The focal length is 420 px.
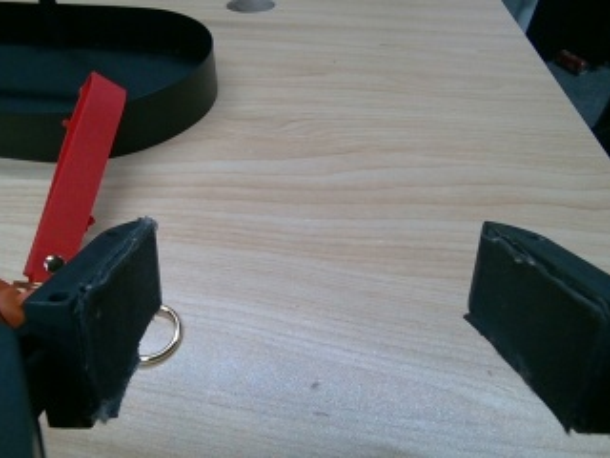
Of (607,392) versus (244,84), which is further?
(244,84)

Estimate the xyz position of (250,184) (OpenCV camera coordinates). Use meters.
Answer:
(-0.027, -0.022, 0.206)

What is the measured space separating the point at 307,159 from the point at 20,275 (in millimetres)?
144

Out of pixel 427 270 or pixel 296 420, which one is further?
pixel 427 270

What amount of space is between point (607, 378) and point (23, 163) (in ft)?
0.838

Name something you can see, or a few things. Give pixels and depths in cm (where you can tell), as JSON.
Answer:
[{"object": "metal ring", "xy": [161, 338]}, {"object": "red strap", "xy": [75, 182], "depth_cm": 16.1}]

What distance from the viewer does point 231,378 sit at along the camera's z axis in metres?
0.134

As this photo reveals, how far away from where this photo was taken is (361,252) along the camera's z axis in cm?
17.6

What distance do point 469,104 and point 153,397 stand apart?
24.9 centimetres

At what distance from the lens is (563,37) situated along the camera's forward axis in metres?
1.853

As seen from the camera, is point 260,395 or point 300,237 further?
point 300,237

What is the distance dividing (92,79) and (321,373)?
15.8 centimetres

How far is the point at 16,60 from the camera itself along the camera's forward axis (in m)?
0.304

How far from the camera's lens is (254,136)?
0.238 metres

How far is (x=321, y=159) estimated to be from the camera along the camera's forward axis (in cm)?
22.3

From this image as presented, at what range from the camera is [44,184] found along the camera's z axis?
0.664ft

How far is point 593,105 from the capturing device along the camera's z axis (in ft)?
5.435

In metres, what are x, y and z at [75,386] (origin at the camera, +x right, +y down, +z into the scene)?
(-0.037, 0.025, 0.064)
